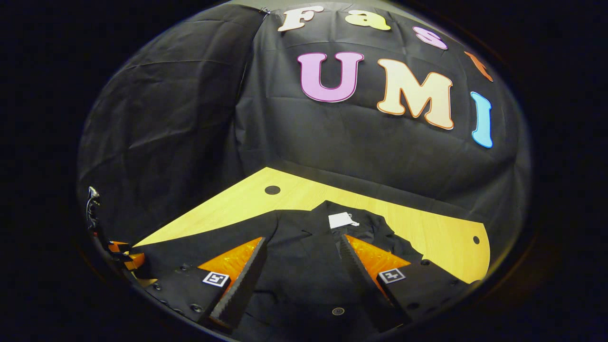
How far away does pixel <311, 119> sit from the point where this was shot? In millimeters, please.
658 mm
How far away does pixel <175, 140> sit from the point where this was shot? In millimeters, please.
504 mm
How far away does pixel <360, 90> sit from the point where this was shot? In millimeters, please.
498 mm
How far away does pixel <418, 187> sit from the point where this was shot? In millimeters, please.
571 mm
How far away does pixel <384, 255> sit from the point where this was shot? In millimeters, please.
98 mm
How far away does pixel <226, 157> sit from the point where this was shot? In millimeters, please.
815 mm
